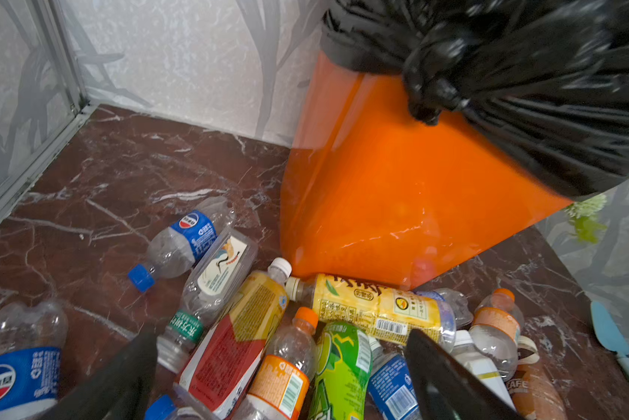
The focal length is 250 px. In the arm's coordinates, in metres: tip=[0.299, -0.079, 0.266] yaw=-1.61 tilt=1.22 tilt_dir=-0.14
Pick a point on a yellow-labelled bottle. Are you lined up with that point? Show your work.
Yellow-labelled bottle: pixel (387, 311)
Going straight down, the gripper lands at: (220, 408)
Error right in the image: about 0.192 m
Error up in the image: about 0.093 m
Image right, in the arm's axes = (cos(yaw), sin(yaw)) = (cos(-1.61), sin(-1.61)) = (-0.039, -0.999)
Image up, in the arm's axes = (-sin(yaw), cos(yaw)) = (0.999, -0.039)
Move = error right * image right + error up * image up = 0.192 * (-0.039, -0.999) + 0.093 * (0.999, -0.039) = (0.085, -0.195) m
Goal = tip + move = (0.299, -0.079) + (0.085, -0.195) = (0.384, -0.274) m
Distance to move = sqrt(0.085^2 + (-0.195)^2) = 0.213 m
Lined up (within 0.02 m)? 0.213 >= 0.02, so no
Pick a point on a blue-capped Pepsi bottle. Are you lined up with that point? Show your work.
Blue-capped Pepsi bottle: pixel (181, 244)
Going straight down, the gripper lands at: (220, 408)
Error right in the image: about -0.074 m
Error up in the image: about 0.159 m
Image right, in the arm's axes = (cos(yaw), sin(yaw)) = (cos(-1.61), sin(-1.61)) = (-0.039, -0.999)
Image up, in the arm's axes = (-sin(yaw), cos(yaw)) = (0.999, -0.039)
Move = error right * image right + error up * image up = -0.074 * (-0.039, -0.999) + 0.159 * (0.999, -0.039) = (0.162, 0.068) m
Goal = tip + move = (0.299, -0.079) + (0.162, 0.068) = (0.461, -0.011) m
Distance to move = sqrt(0.162^2 + 0.068^2) = 0.176 m
Lined up (within 0.02 m)? 0.176 >= 0.02, so no
